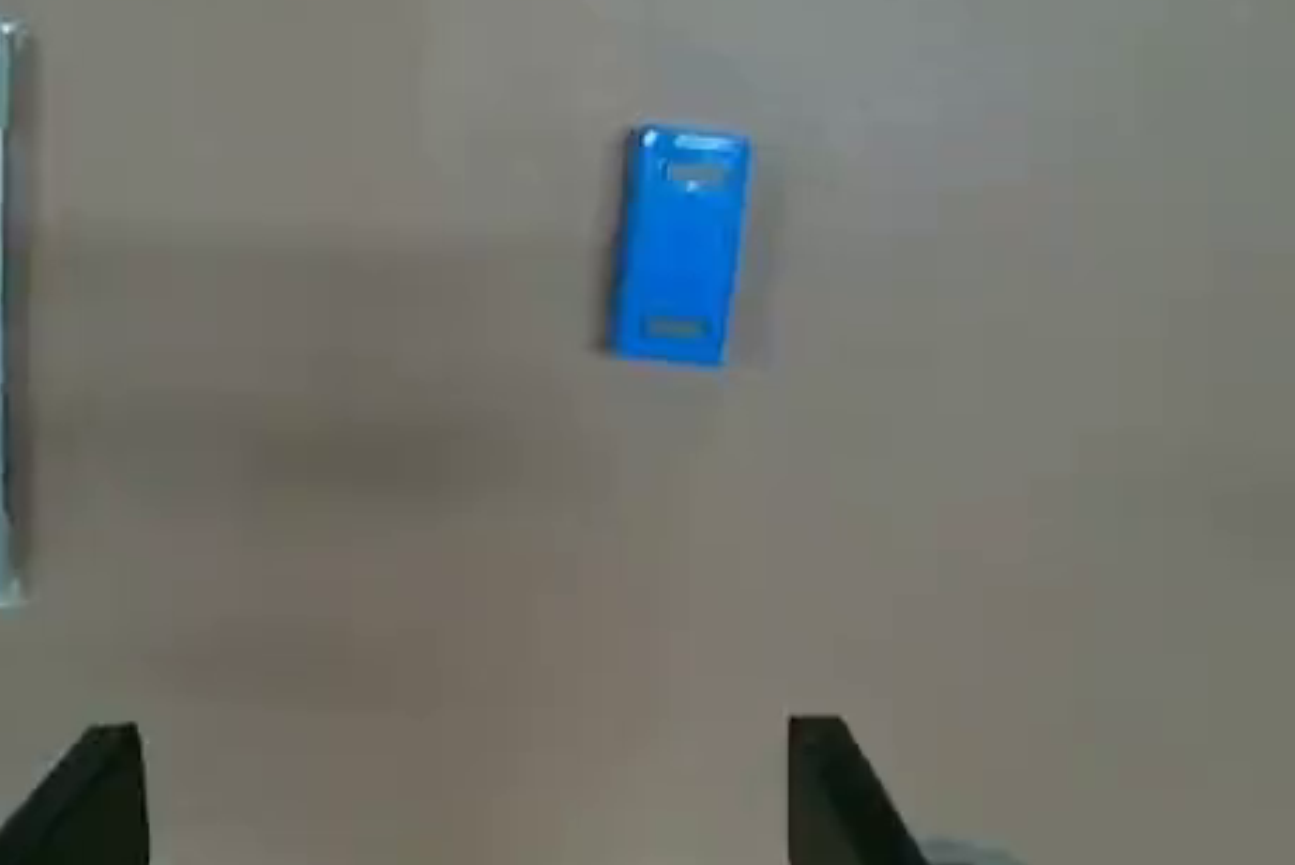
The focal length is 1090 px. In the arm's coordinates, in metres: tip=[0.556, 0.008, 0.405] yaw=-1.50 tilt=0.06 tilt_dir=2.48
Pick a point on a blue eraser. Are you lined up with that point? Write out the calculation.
Blue eraser: pixel (685, 176)
Spot straight below the gripper: (552, 326)
Gap right in the picture ≈ 0.062 m
Gap up in the picture ≈ 0.075 m
Picture right, in the arm's axes = (cos(yaw), sin(yaw)) = (cos(-1.50), sin(-1.50)) = (0.071, -0.997)
Picture up, in the arm's axes = (-sin(yaw), cos(yaw)) = (0.997, 0.071)
Move = gap right × picture right + gap up × picture up = 0.062 × (0.071, -0.997) + 0.075 × (0.997, 0.071) = (0.079, -0.056) m
Target = tip + move = (0.556, 0.008) + (0.079, -0.056) = (0.635, -0.048) m
Length of the move = √(0.079² + (-0.056)²) = 0.097 m
Lined up (within 0.02 m)? 0.097 ≥ 0.02, so no
